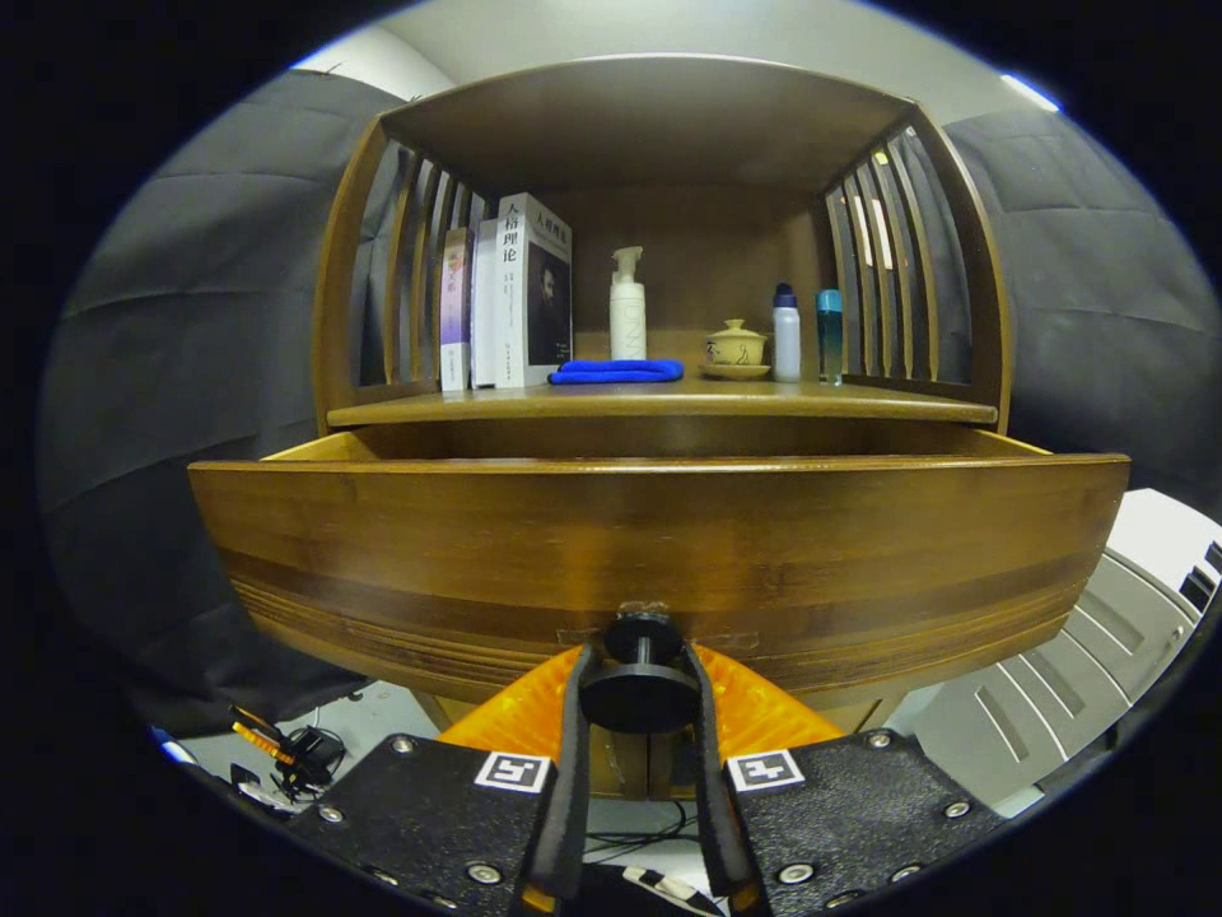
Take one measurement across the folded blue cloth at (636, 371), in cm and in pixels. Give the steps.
Actual size ≈ 14.0 cm
Edges: (554, 372), (682, 371)
Size in pixels = √((682 − 554)² + (372 − 371)²) = 128 px
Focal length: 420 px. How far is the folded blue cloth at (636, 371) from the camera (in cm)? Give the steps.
Depth = focal length × actual size ÷ size in pixels = 420 × 14.0 ÷ 128 = 45.9 cm
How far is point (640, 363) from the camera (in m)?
0.429
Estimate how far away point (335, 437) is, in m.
0.253
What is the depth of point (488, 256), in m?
0.389
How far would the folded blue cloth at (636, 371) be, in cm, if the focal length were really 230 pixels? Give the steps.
Depth = focal length × actual size ÷ size in pixels = 230 × 14.0 ÷ 128 = 25.2 cm
